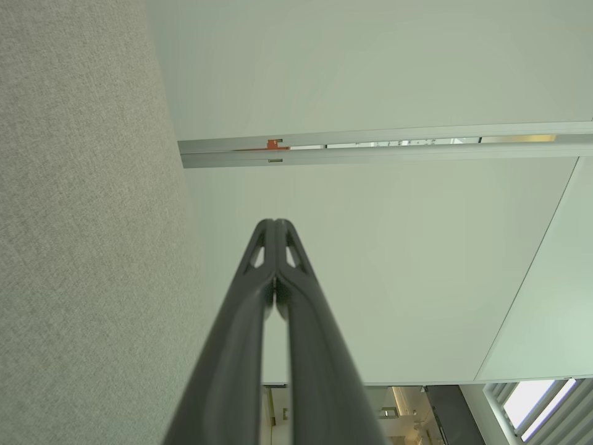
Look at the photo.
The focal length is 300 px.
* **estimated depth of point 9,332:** 14.1 centimetres.
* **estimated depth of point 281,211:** 80.0 centimetres.
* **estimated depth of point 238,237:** 84.0 centimetres.
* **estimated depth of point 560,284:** 95.9 centimetres.
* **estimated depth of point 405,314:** 100.5 centimetres.
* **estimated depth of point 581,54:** 62.6 centimetres.
